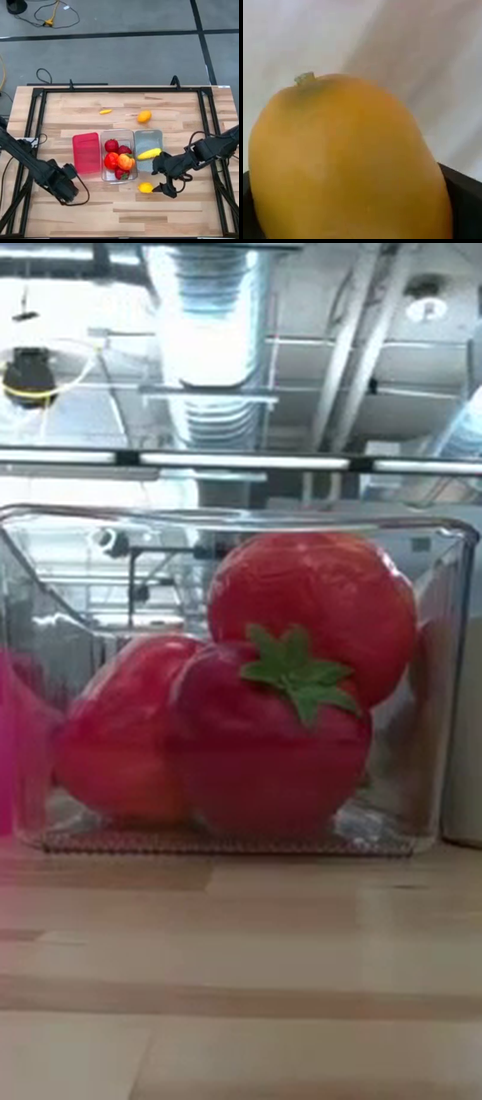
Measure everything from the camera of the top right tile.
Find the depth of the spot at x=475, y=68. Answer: approximately 6.8 inches
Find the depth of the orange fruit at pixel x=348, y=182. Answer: approximately 2.6 inches
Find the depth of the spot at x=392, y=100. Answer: approximately 3.3 inches
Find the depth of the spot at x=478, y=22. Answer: approximately 6.4 inches
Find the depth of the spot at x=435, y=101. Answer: approximately 7.0 inches
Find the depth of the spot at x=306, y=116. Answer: approximately 2.8 inches
